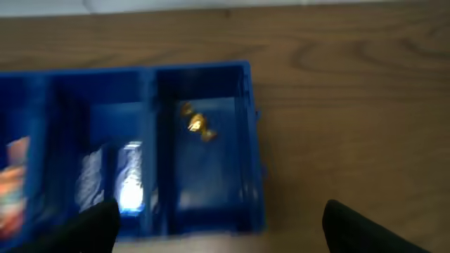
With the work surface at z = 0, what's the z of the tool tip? 0.181 meters
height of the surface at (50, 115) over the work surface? 0.072 meters
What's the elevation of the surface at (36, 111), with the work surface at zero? 0.083 meters
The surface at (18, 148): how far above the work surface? 0.018 meters
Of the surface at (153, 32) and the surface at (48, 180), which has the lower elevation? the surface at (153, 32)
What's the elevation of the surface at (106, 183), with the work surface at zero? 0.031 meters
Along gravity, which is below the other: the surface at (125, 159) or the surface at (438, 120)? the surface at (438, 120)
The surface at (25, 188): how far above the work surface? 0.083 meters
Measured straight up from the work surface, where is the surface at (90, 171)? 0.033 meters
